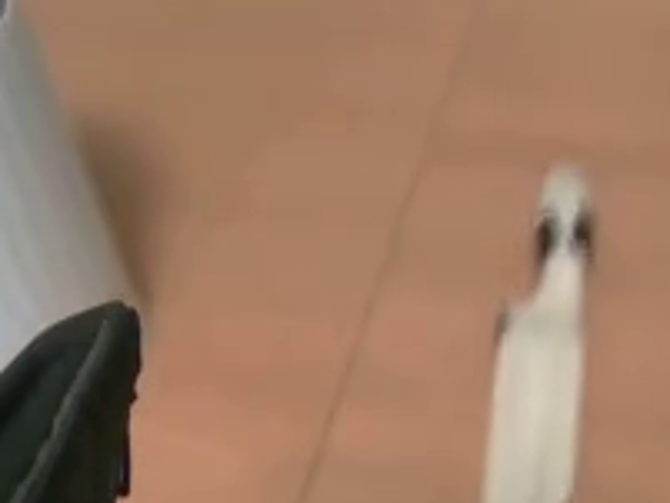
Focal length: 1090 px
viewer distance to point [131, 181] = 696 millimeters
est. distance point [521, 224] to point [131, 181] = 242 millimeters
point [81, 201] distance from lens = 511 millimeters
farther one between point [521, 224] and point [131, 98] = point [131, 98]
